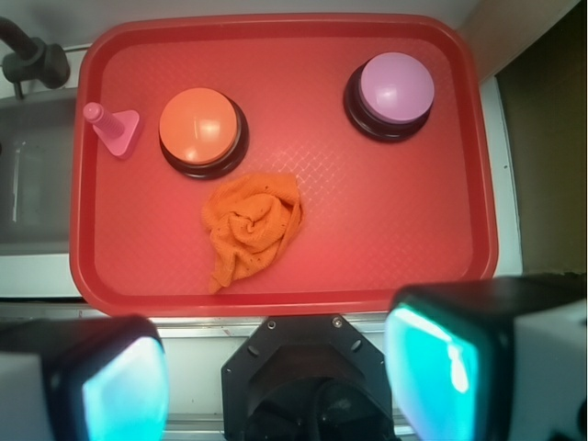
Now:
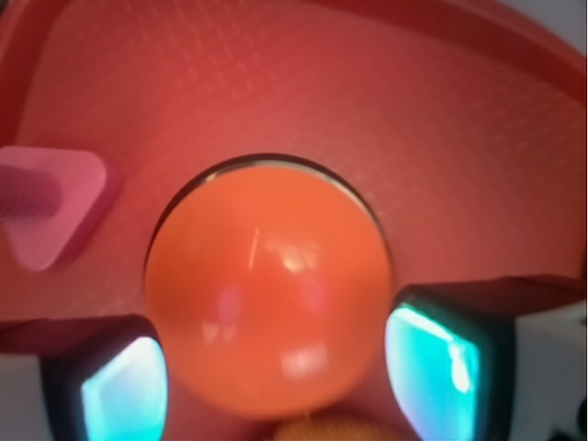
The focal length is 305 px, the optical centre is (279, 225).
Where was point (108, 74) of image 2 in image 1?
[130, 87]
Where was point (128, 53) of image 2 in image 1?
[135, 78]
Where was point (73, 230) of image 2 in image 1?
[130, 138]
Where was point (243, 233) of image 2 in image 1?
[185, 111]
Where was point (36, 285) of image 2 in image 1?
[116, 169]
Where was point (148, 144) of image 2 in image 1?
[150, 107]
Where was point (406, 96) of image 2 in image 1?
[242, 66]
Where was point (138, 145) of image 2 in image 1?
[147, 109]
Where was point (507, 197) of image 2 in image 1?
[292, 90]
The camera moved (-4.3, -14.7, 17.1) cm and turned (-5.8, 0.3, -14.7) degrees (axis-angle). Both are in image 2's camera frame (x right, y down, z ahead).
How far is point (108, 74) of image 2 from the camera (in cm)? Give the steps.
Same point in image 1: (130, 87)
Lens distortion: too large to triangulate
Depth ~ 11.5 cm
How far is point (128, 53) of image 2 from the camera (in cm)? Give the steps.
Same point in image 1: (135, 78)
Lens distortion: too large to triangulate
Depth ~ 11.5 cm
